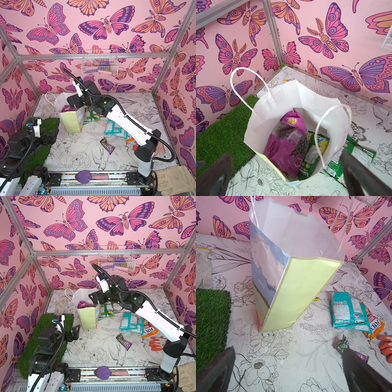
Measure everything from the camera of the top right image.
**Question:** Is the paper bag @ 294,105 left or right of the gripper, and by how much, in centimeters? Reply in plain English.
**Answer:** Just about 3.6 centimetres to the right.

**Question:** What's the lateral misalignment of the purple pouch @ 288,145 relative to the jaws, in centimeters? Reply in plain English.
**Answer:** That's 0.9 centimetres to the right.

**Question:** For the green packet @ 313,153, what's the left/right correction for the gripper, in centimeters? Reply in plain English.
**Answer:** Roughly 9.4 centimetres to the right for the green packet @ 313,153.

